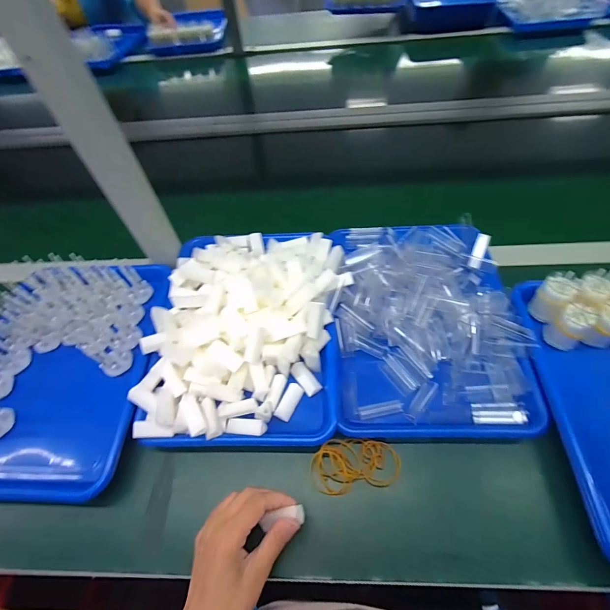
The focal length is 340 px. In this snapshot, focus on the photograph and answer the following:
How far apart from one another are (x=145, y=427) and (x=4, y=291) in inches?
11.84

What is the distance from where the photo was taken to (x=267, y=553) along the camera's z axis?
0.309 meters

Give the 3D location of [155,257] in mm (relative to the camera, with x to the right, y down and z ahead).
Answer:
(-236, -76, 545)

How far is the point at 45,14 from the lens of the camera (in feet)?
1.021

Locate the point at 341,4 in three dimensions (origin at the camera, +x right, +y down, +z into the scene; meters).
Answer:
(0.113, -0.930, 1.065)

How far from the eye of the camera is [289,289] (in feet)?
1.528

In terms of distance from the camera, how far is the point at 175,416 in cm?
39.9

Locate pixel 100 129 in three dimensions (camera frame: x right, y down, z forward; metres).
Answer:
(-0.236, -0.202, 0.396)

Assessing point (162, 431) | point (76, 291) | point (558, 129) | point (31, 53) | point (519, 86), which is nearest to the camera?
point (31, 53)

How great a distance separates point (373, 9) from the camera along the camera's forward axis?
3.565ft

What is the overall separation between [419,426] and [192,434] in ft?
0.864

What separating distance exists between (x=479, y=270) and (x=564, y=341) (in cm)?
14.3

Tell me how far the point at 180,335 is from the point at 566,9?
1.456 m

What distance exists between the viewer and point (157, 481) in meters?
0.402

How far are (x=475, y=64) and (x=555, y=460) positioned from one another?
137.1cm

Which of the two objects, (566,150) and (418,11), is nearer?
(418,11)

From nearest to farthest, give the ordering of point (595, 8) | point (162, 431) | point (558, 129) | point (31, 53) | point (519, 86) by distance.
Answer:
point (31, 53), point (162, 431), point (595, 8), point (519, 86), point (558, 129)

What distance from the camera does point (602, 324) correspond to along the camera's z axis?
0.408m

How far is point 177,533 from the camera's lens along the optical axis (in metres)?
0.380

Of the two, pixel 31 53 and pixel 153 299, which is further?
pixel 153 299

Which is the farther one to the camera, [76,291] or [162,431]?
[76,291]

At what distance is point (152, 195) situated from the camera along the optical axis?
19.40 inches
